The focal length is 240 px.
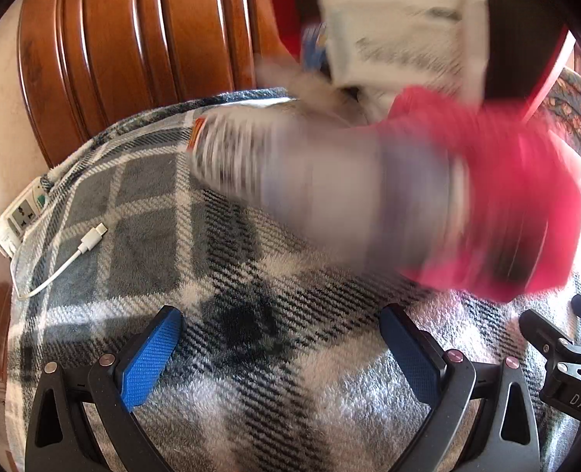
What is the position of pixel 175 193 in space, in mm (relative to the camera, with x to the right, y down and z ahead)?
(-86, -32, 162)

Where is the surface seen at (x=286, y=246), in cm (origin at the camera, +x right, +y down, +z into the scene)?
(-0.2, 0.6, 14.3)

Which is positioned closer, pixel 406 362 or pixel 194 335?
pixel 406 362

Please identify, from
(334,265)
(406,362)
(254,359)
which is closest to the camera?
(406,362)

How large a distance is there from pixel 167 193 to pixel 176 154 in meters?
0.057

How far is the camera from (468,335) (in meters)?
0.103

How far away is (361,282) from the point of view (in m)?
0.130

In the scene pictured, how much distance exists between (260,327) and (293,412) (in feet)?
0.149

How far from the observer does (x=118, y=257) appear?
12.7 centimetres

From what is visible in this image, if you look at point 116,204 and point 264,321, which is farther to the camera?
point 116,204

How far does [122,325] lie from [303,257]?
0.114 meters

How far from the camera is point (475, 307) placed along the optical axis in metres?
0.114

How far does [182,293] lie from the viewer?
0.118m

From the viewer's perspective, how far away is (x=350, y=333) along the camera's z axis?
0.361ft

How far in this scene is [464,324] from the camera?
0.108m

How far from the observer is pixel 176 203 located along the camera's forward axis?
0.155 meters

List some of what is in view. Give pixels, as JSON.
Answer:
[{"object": "headboard", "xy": [133, 56]}, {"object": "blurred pink sleeve", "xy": [482, 196]}]

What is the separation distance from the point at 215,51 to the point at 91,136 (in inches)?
9.02
